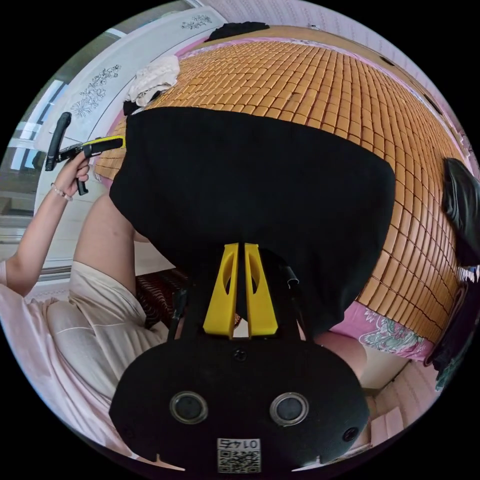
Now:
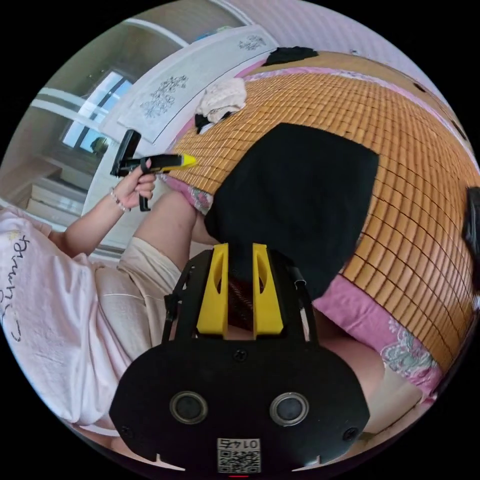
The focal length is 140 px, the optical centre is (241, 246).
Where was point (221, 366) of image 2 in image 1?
on the gripper
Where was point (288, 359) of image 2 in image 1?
on the gripper
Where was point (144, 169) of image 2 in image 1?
moved
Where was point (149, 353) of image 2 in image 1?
on the gripper
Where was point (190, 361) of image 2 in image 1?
on the gripper
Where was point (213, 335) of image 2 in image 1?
on the gripper
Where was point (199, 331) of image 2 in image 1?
on the gripper
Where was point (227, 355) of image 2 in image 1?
on the gripper
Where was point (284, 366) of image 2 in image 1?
on the gripper
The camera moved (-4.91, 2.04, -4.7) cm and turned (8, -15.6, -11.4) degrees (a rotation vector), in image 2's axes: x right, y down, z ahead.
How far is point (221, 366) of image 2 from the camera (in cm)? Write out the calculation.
Match in image 1: it moves with the camera, so can't triangulate
Depth ≈ 4.0 cm
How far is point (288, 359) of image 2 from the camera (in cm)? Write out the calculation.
Match in image 1: it moves with the camera, so can't triangulate
Depth ≈ 4.1 cm
